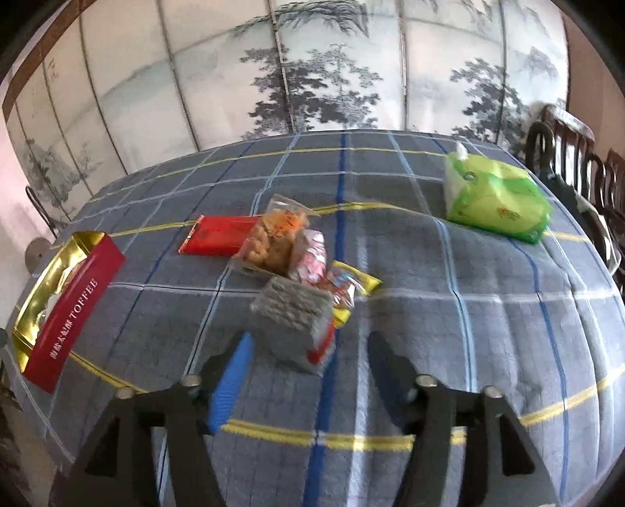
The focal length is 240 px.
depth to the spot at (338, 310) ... 16.2 cm
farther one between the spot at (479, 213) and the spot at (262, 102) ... the spot at (262, 102)
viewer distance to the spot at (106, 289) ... 23.4 cm
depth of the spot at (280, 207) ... 24.1 cm
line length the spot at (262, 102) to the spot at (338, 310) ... 99.0 cm
